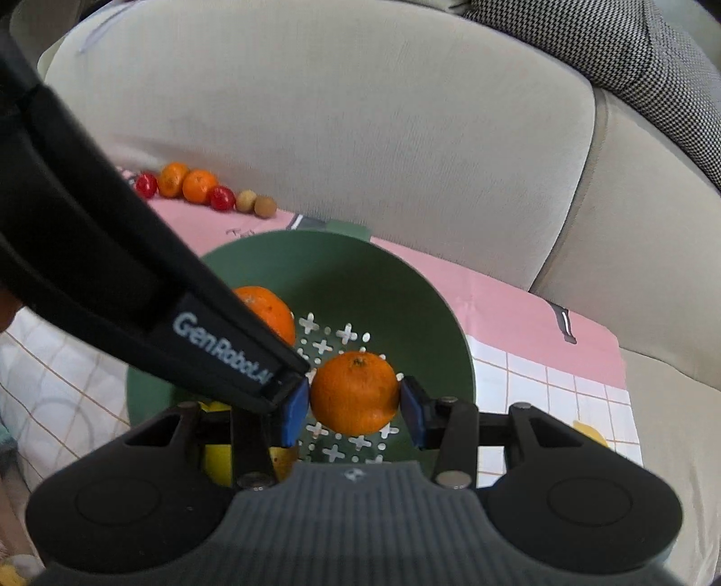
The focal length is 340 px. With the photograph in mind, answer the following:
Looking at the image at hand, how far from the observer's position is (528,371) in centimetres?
28.7

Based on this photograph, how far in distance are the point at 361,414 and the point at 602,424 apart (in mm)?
287

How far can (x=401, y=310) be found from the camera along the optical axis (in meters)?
0.23

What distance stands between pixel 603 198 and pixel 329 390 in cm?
38.4

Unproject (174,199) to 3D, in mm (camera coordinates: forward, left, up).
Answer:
(354, 233, 127)

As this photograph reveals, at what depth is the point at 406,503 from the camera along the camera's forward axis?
0.159 ft

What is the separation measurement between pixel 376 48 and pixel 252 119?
16.8 centimetres

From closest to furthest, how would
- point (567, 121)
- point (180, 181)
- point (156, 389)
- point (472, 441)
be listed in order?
1. point (472, 441)
2. point (156, 389)
3. point (567, 121)
4. point (180, 181)

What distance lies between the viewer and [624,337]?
37.6 cm

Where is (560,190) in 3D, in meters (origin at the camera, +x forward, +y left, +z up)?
(0.320, -0.225, 0.128)

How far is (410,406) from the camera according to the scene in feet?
0.38

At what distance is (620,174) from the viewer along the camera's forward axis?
29.4cm

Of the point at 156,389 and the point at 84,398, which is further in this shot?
the point at 84,398

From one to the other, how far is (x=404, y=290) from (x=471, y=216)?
0.18 metres

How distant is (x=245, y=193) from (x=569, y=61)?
43.6 centimetres

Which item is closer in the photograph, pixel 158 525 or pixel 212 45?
pixel 158 525

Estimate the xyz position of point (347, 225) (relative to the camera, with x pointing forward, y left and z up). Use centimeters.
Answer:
(38.3, 1.8, 9.0)

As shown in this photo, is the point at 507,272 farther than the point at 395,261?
Yes

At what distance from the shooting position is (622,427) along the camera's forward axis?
10.26 inches

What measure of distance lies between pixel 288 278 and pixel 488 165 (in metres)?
0.25

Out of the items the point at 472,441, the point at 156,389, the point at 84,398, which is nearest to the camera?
the point at 472,441

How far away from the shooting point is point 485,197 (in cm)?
34.3

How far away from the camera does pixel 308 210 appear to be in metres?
0.39
